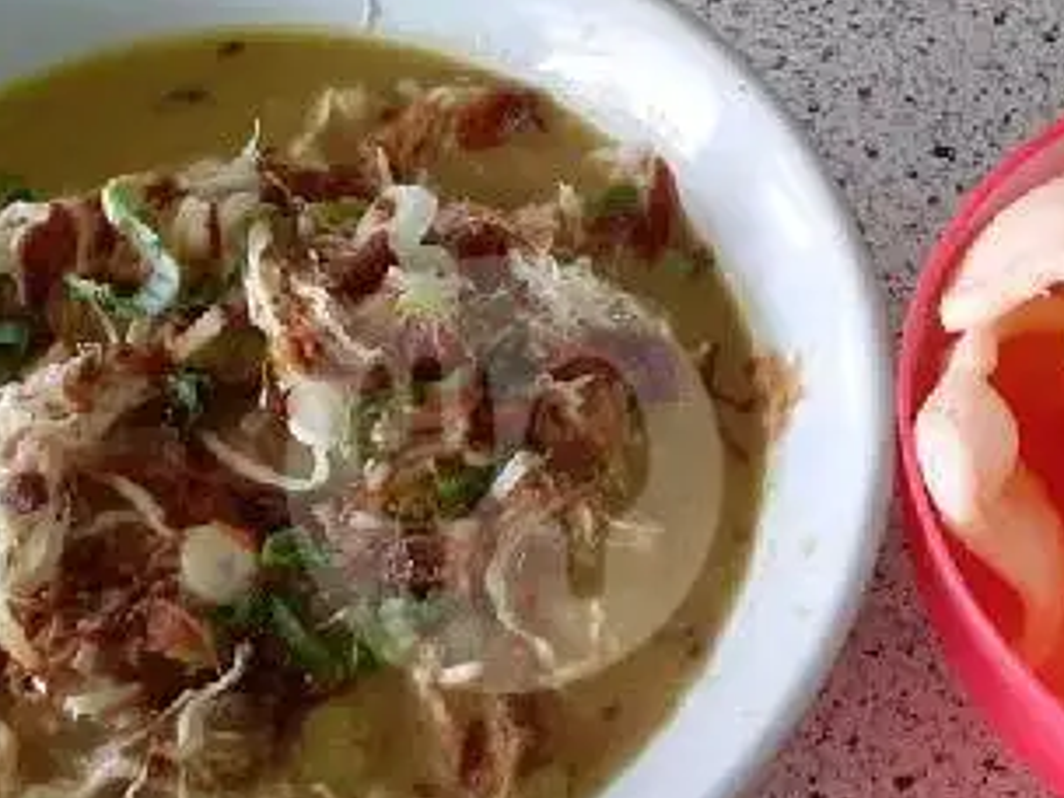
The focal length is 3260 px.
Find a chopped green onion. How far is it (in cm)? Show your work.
Pixel: (148, 250)
Opposite edges: (113, 183), (169, 306)
Span in the image = √((169 − 113)² + (306 − 183)²) = 135 px
Real span ≈ 2.0 cm
Depth = focal length × real span / span in the image = 3260 × 2.0 / 135 = 48.3 cm
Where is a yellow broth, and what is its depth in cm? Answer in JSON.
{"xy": [351, 726], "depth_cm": 46.0}
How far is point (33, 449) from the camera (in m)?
0.47
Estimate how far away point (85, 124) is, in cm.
51.8
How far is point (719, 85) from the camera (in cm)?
47.7
